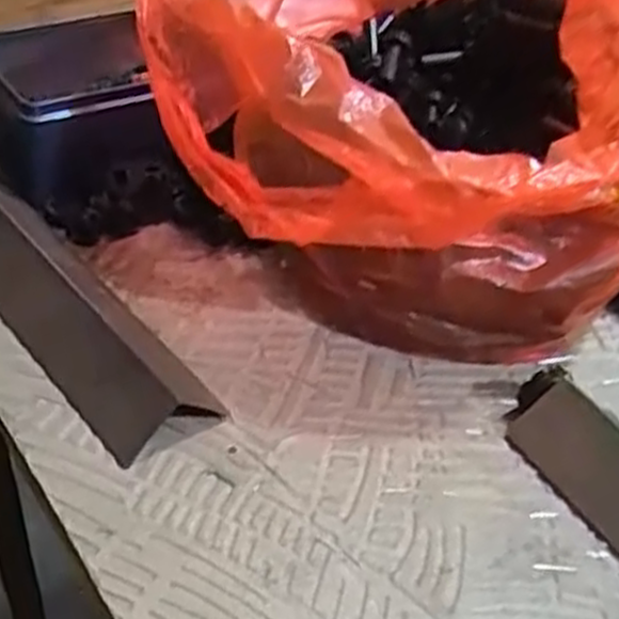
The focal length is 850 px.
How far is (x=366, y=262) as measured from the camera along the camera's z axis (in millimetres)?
369

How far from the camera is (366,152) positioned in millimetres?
323

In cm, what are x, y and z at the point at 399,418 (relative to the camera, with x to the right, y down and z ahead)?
(3.9, 4.7, 36.7)

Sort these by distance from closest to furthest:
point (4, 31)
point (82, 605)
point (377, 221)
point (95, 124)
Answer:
point (377, 221), point (95, 124), point (4, 31), point (82, 605)

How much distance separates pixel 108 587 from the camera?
0.289 metres

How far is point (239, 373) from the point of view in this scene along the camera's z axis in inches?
14.73

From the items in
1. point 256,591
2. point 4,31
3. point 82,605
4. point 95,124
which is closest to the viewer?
point 256,591

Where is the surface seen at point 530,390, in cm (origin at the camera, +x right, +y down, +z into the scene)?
(9.4, 3.4, 36.8)

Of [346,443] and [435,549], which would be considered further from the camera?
[346,443]

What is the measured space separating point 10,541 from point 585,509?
833 mm

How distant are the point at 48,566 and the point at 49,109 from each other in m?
0.944

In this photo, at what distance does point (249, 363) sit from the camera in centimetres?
37.9

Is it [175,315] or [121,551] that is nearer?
[121,551]

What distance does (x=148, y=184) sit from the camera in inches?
17.24

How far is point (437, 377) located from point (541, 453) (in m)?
0.058

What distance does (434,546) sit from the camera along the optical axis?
32.0 centimetres

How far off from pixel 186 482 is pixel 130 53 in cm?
29.6

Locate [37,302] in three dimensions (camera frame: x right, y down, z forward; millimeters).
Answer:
(-121, -3, 370)

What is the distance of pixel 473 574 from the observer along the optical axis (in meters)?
0.313

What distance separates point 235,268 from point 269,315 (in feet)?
0.123

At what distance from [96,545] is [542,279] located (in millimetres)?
210

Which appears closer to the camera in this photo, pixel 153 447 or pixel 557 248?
pixel 153 447

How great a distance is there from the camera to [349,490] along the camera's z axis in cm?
33.4
